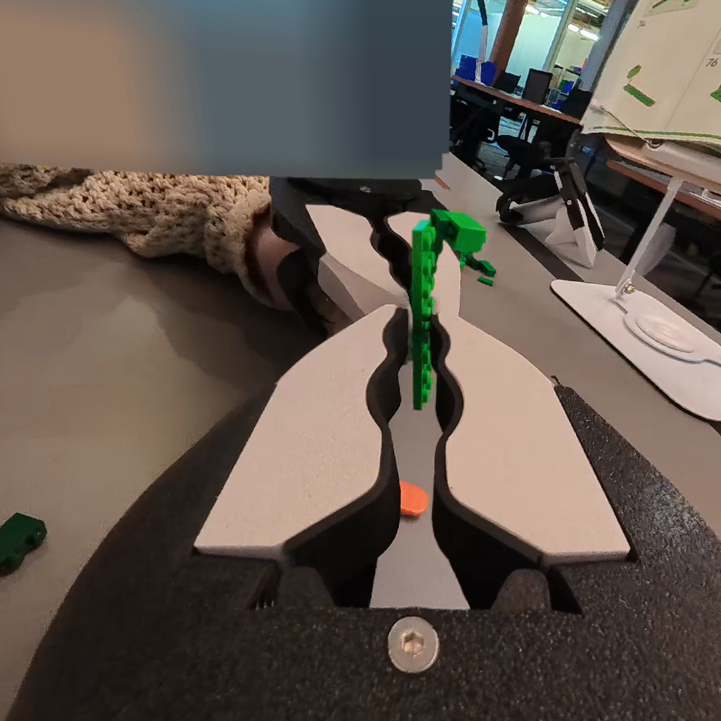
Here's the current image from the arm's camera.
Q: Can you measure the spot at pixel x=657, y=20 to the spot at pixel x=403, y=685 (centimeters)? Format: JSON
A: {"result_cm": 53.7}
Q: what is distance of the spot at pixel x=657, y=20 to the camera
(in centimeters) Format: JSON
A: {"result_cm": 35.2}
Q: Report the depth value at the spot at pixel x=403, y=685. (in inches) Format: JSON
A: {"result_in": 1.9}
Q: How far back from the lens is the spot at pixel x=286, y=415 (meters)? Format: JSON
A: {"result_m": 0.089}
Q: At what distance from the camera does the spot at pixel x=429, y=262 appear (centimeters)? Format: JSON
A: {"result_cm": 14.0}
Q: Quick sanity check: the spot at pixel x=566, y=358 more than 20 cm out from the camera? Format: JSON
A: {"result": true}
